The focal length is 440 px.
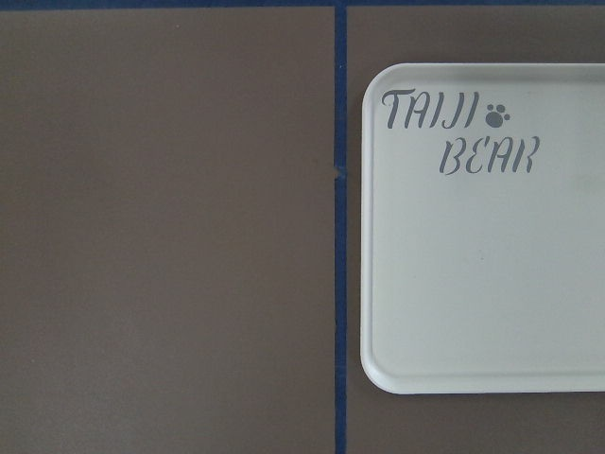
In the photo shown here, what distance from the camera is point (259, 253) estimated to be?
368 millimetres

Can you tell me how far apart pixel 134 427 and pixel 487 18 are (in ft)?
1.481

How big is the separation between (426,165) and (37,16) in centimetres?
33.9

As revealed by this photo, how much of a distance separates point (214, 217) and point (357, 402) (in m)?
0.200

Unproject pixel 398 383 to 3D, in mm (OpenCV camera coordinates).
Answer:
(81, 130, 372)

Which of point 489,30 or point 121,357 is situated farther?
point 121,357

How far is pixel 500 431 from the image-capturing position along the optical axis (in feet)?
1.246

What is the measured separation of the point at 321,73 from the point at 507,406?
0.322 m

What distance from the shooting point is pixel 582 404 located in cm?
37.8

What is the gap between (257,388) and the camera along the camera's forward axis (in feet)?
1.239

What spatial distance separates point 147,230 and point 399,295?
0.714 feet

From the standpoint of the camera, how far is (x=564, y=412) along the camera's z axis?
1.241 ft

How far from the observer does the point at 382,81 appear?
352mm

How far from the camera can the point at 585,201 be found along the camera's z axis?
1.189ft

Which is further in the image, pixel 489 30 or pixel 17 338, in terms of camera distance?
pixel 17 338

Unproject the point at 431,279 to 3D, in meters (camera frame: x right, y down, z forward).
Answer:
(0.108, 0.042, 0.368)

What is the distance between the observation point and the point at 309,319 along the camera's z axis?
1.222ft

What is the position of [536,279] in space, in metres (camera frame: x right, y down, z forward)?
(0.195, 0.042, 0.368)

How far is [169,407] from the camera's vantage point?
0.379m

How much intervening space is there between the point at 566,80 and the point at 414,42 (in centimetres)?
12.7
